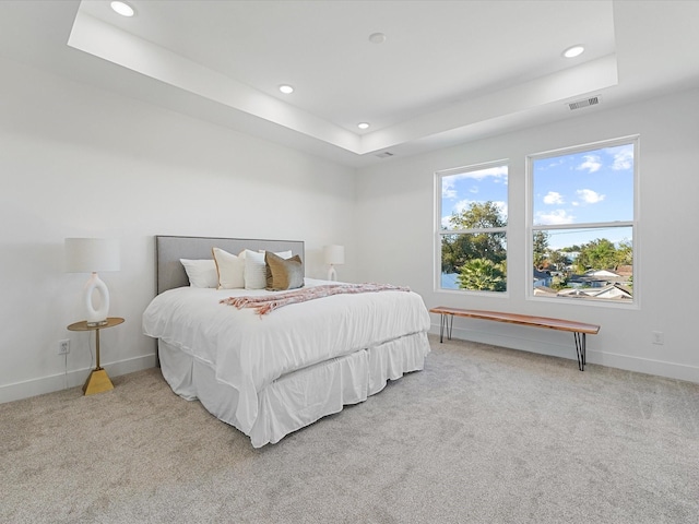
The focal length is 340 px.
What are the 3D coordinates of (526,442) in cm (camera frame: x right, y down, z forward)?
(106, 107, 201)

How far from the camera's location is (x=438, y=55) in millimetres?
2949

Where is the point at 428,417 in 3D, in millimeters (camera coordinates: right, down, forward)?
(545, 1071, 2324)

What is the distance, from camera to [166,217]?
3.44 metres

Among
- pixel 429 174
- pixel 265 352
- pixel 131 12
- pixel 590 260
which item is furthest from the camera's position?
pixel 429 174

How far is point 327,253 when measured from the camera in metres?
4.77

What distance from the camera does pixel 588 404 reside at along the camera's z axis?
2523mm

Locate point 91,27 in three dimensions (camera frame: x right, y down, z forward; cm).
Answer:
(-190, -172, 248)

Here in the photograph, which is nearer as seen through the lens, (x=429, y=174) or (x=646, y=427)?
(x=646, y=427)

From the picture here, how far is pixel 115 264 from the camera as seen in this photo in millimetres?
2703

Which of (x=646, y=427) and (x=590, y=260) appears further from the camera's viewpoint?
(x=590, y=260)

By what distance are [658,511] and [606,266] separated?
2.69 meters

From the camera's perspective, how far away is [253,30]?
263 centimetres

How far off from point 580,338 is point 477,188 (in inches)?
84.9

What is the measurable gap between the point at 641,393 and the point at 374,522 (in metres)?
2.60

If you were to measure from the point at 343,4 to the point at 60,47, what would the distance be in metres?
2.05

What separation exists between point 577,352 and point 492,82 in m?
2.84

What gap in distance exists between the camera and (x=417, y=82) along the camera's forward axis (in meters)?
3.41

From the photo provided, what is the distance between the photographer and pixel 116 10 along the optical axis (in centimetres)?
242

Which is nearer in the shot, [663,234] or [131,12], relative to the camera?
[131,12]

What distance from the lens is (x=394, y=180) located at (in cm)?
515

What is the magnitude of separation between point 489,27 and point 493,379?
2.90 m

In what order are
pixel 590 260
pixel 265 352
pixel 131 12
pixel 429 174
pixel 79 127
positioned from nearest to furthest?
pixel 265 352
pixel 131 12
pixel 79 127
pixel 590 260
pixel 429 174
